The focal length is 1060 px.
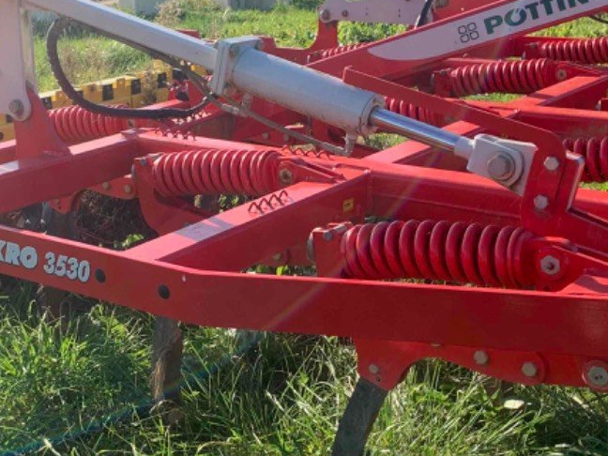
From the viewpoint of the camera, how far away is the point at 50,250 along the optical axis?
9.34 feet

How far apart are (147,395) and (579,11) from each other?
2061 millimetres

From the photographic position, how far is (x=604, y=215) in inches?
125

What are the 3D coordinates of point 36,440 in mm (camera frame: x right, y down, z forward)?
(-929, 738, 3624)

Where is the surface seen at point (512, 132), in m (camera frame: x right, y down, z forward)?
(0.66, -0.31, 3.46)

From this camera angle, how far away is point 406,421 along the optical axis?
3448 millimetres

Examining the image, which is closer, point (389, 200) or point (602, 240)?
point (602, 240)

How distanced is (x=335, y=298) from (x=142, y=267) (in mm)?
507

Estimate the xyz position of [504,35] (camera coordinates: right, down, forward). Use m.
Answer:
(0.69, -0.67, 3.76)

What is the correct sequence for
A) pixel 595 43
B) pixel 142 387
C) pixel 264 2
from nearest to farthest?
pixel 142 387
pixel 595 43
pixel 264 2

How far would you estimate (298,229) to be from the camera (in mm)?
3182

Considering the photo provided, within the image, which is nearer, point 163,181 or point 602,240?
point 602,240

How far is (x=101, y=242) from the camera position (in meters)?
5.42

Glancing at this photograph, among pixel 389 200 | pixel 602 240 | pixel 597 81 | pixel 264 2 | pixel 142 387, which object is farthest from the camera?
pixel 264 2

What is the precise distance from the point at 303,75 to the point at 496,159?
0.60m

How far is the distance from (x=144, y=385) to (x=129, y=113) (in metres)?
1.05

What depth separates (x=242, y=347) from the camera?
4.16 m

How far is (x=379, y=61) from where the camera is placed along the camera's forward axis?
173 inches

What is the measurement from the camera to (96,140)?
428cm

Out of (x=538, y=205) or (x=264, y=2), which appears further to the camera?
(x=264, y=2)

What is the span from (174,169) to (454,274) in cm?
137

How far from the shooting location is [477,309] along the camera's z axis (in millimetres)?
2383

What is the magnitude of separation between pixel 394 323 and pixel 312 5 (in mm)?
16240
